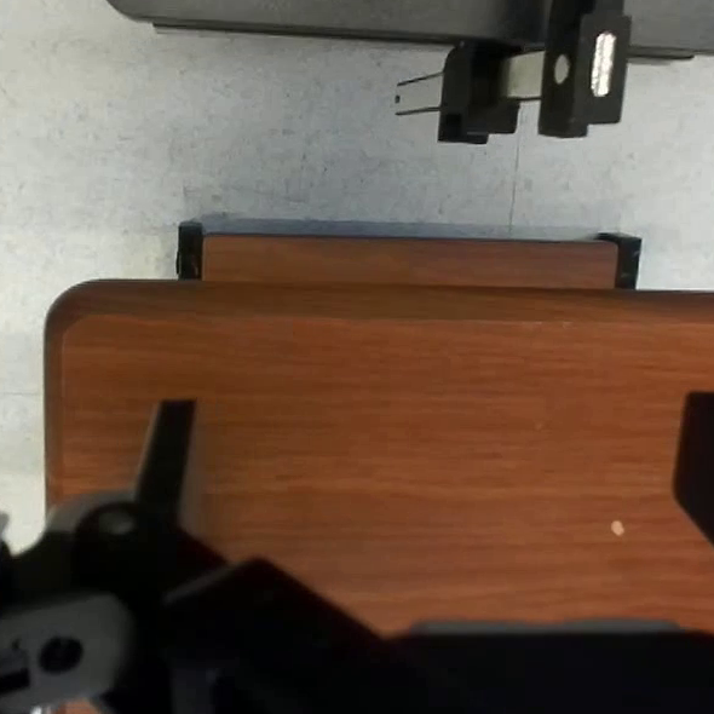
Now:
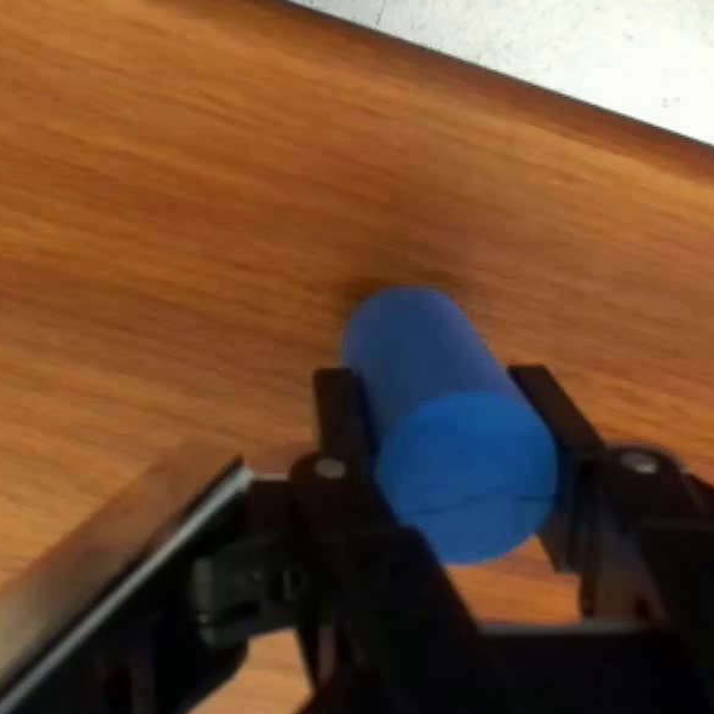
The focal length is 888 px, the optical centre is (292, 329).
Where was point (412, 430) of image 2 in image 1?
moved
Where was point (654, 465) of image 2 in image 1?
on the gripper
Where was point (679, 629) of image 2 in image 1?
on the gripper
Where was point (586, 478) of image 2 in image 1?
on the gripper
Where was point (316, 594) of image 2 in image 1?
on the gripper
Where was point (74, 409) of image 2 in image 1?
out of view
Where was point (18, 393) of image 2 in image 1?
out of view
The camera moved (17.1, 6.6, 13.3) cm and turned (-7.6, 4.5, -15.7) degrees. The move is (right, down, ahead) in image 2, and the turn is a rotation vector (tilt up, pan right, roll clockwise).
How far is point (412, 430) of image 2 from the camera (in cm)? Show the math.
In image 1: it moved, so can't triangulate
Depth by eye ≈ 13.5 cm
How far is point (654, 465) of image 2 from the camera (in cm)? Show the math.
In image 1: it moves with the camera, so can't triangulate
Depth by eye ≈ 12.8 cm
